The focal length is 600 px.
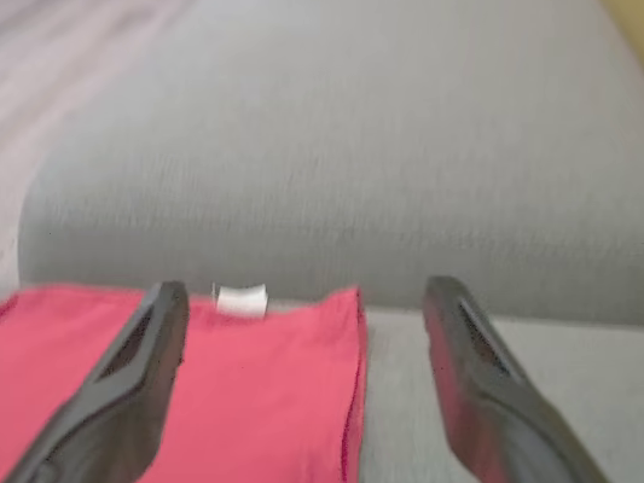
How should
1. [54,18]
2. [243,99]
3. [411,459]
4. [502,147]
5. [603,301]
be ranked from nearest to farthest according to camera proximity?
[411,459] < [603,301] < [502,147] < [243,99] < [54,18]

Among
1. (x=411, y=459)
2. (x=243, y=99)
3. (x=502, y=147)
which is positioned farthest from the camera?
(x=243, y=99)

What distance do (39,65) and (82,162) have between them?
128.7 cm

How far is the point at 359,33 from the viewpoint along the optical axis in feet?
1.974

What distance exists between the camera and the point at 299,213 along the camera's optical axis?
424 mm

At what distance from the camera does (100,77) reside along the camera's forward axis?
4.852 feet

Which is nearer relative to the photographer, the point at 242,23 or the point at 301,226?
the point at 301,226

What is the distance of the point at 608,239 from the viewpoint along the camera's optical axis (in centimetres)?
39.8

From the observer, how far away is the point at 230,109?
0.501 m

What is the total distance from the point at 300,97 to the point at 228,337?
10.85 inches

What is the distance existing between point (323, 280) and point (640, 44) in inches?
21.32

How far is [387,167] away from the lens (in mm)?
437

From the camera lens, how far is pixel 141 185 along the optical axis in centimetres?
45.0

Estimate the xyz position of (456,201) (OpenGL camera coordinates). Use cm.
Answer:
(9.2, 2.8, -41.5)

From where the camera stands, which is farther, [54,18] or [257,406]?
[54,18]

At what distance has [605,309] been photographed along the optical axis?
400mm

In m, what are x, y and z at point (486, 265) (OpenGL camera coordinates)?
(0.110, -0.016, -0.404)

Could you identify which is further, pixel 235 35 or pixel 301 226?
pixel 235 35

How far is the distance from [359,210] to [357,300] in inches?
5.49

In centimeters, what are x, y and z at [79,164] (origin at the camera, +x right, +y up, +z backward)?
(-19.8, 6.2, -47.5)

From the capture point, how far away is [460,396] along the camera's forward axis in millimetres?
86

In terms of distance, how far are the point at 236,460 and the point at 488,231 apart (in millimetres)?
248

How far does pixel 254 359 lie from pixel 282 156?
21.3 centimetres
